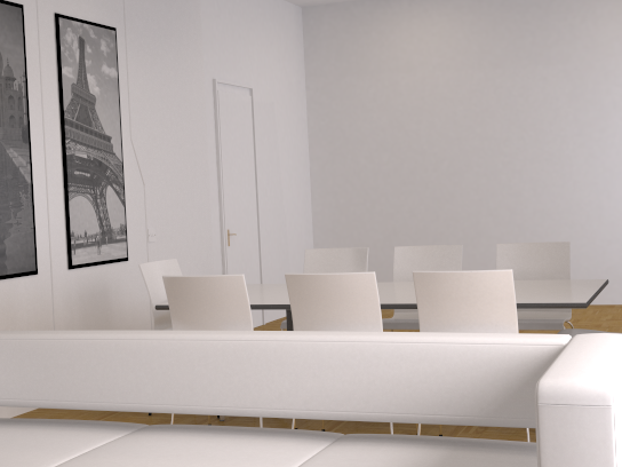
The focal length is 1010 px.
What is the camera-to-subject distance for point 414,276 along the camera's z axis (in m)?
4.85

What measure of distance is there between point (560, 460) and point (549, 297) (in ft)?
9.85

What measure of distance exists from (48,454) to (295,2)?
893 centimetres

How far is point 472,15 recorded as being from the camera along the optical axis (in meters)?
11.1

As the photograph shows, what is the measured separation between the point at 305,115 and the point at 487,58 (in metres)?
2.19

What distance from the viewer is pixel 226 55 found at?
988 centimetres

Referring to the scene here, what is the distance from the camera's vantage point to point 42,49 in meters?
6.81

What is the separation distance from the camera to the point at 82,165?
7.18 meters

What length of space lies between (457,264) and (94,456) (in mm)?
3998

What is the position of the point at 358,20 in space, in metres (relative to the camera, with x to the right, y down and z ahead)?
(0.54, -2.44, 11.57)

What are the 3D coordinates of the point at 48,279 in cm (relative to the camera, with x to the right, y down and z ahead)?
(-177, 31, 680)

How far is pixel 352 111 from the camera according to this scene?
1166 centimetres

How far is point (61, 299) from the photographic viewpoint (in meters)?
6.93

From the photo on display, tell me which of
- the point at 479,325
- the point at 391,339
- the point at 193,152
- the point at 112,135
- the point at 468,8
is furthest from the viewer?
the point at 468,8

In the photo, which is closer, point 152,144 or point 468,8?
point 152,144

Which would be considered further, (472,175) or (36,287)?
(472,175)

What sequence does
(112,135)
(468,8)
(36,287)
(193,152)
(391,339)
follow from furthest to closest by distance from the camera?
(468,8), (193,152), (112,135), (36,287), (391,339)

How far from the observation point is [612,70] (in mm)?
10619

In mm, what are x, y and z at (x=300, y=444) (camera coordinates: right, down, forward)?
(-35, 670, 3238)

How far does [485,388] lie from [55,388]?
5.06 feet

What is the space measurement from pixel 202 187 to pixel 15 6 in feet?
9.27

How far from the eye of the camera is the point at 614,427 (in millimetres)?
2340

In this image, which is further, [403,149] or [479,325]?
[403,149]
